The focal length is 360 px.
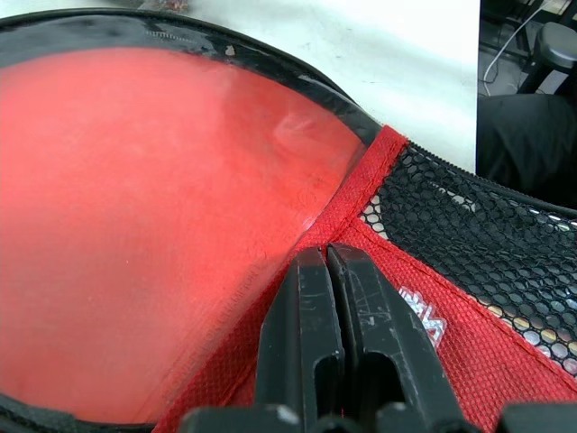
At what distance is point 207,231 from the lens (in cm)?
11.1

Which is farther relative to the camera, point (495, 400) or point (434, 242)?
point (434, 242)

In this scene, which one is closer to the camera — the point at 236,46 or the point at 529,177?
the point at 236,46

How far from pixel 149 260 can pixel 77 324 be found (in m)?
0.02

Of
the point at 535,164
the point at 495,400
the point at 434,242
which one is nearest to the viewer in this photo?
the point at 495,400

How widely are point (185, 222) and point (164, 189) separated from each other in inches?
0.57

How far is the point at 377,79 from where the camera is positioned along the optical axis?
263 mm

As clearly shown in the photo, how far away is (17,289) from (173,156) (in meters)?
0.06

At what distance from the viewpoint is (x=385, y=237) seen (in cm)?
11.8

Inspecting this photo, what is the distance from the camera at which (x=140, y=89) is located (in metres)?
0.14

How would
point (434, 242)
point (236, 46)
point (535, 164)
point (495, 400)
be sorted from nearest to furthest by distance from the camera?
point (495, 400), point (434, 242), point (236, 46), point (535, 164)

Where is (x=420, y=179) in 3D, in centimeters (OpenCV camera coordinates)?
(4.8, -1.4, 13.0)

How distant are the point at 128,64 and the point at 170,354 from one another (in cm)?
11.7

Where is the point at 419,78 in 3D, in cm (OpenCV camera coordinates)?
(10.0, -10.8, 27.2)

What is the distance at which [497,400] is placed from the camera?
0.09 m

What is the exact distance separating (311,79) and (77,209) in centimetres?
10.5

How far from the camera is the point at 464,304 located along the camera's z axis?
0.338ft

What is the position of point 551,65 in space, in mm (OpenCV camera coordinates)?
(480, -283, 646)

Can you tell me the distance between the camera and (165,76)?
5.73 inches

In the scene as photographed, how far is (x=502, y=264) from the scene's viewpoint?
0.12m

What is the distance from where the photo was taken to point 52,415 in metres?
0.08

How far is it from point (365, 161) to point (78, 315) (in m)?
0.10
